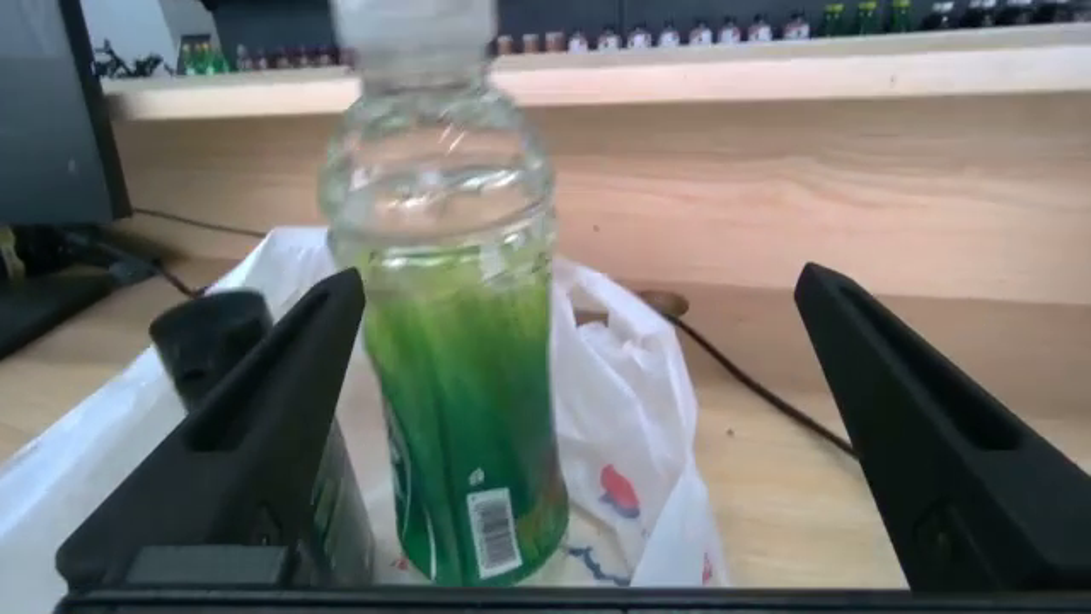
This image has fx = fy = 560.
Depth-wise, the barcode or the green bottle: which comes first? The green bottle.
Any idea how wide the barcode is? Roughly 16 mm.
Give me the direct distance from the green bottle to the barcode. Roughly 80 mm.
